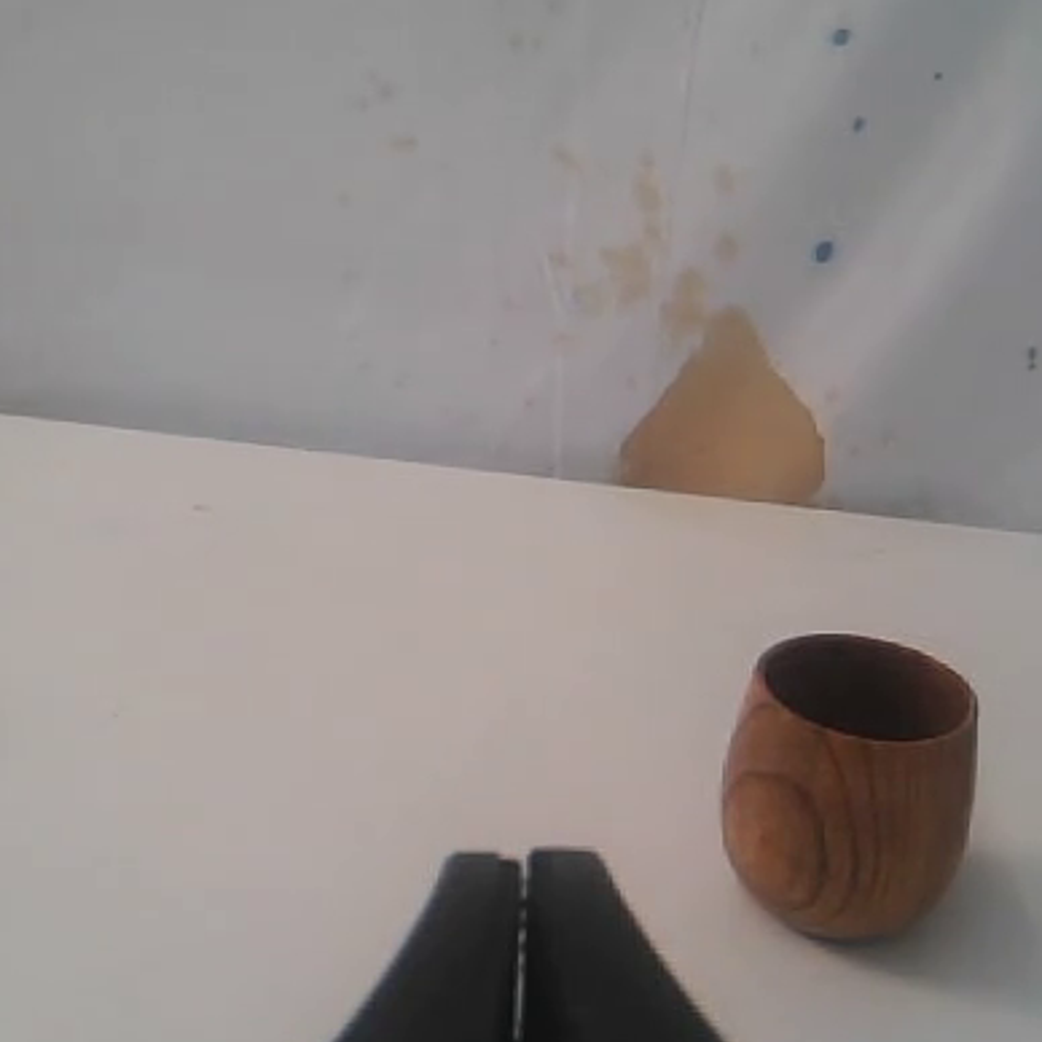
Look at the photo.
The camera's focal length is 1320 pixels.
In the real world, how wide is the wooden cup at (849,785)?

60 mm

